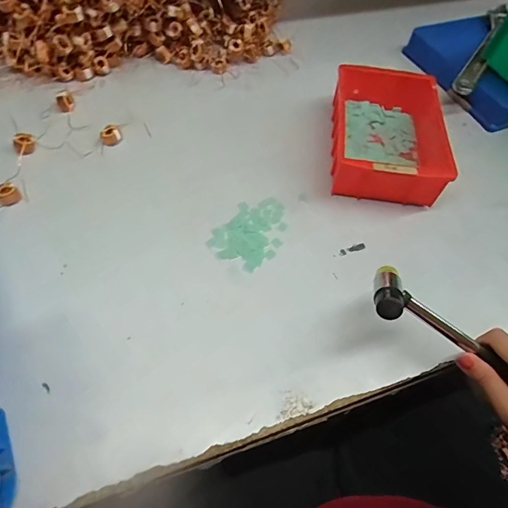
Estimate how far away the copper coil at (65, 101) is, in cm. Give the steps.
Edge pixels: (65, 90), (65, 112)
True span ≈ 3.1 cm
Span in pixels = 112 - 90 = 22 px
Focal length ≈ 390 px
Distance from the camera = focal length * true span / span in pixels = 390 * 3.1 / 22 = 55.0 cm
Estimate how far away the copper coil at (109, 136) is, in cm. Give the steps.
Edge pixels: (99, 135), (121, 135)
True span ≈ 2.9 cm
Span in pixels = 121 - 99 = 22 px
Distance from the camera = focal length * true span / span in pixels = 390 * 2.9 / 22 = 51.4 cm
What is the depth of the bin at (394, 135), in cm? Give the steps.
Edge pixels: (394, 70), (394, 202)
True span ≈ 17.3 cm
Span in pixels = 202 - 70 = 132 px
Distance from the camera = focal length * true span / span in pixels = 390 * 17.3 / 132 = 51.1 cm
